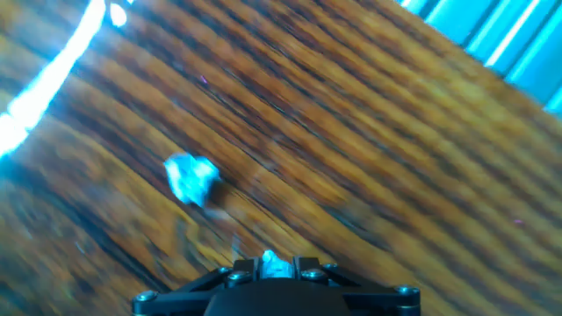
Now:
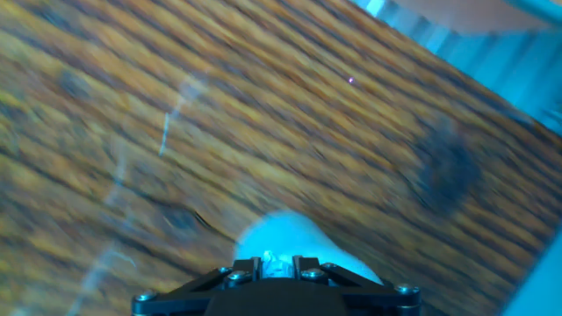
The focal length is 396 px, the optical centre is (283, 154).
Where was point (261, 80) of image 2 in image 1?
[450, 291]
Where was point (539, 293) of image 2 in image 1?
out of view
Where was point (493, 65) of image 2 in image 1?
out of view
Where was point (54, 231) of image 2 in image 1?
out of view
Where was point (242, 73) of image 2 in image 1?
[433, 279]
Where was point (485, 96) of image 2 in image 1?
out of view
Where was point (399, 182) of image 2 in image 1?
out of view
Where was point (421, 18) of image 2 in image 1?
out of view
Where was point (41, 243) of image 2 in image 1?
out of view
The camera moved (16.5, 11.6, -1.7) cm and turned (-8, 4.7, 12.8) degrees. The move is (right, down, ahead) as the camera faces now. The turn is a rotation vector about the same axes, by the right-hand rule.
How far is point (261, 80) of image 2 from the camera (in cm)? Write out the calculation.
In image 1: (450, 291)
Lens distortion: small
Corrected for the turn = (450, 291) rotated by (8, -4.7, -12.8) degrees = (427, 195)
Disparity in x = 427 - 261 = 166 px
Pixels from centre = 427 - 283 = 144 px
Depth = (focal length × move right - pixels from centre × move ahead) / disparity = (396 × 16.5 - 144 × (-1.7)) / 166 = (6534 - (-244.8)) / 166 = 6778.8 / 166 = 40.8 cm
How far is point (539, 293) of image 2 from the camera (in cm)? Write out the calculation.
In image 1: out of view, so can't triangulate
Estimated depth ≈ 52.2 cm
